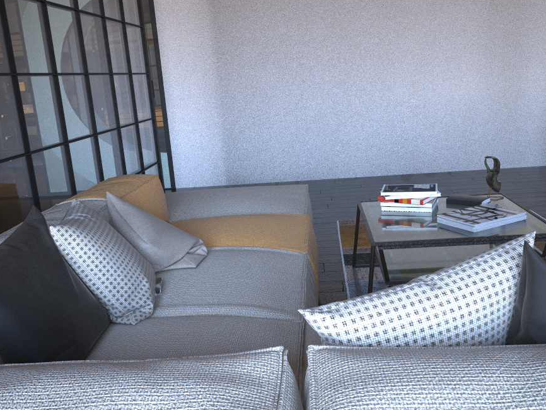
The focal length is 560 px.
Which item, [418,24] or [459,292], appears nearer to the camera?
[459,292]

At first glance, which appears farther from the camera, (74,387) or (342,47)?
(342,47)

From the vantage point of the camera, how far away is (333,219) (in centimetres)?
424

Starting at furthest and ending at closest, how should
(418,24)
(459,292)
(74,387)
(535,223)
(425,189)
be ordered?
(418,24) > (425,189) > (535,223) > (459,292) > (74,387)

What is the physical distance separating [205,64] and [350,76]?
1478 millimetres

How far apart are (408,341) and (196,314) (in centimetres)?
91

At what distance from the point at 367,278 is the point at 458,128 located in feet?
10.6

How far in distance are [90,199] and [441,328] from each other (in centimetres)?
179

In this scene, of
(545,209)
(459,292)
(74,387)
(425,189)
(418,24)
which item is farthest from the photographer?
(418,24)

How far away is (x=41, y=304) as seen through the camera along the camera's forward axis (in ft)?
4.60

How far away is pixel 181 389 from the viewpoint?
0.81 metres

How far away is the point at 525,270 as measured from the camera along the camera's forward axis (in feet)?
3.22

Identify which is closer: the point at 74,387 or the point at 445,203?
the point at 74,387

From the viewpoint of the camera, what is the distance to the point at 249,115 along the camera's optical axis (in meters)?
5.77

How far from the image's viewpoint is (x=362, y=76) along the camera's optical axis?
5.60 m

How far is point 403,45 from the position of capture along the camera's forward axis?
18.1 feet

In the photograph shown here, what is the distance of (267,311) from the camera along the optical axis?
5.69ft

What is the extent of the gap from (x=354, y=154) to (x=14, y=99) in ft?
12.3

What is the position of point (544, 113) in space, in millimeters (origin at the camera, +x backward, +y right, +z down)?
(-5553, 2710, -910)

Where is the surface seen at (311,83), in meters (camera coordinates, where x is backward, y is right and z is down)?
(-5.66, 0.39, -1.23)

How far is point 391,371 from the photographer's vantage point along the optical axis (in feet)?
2.63

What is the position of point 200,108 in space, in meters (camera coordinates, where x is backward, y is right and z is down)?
(-5.80, -0.75, -1.00)

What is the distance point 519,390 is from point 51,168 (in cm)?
271
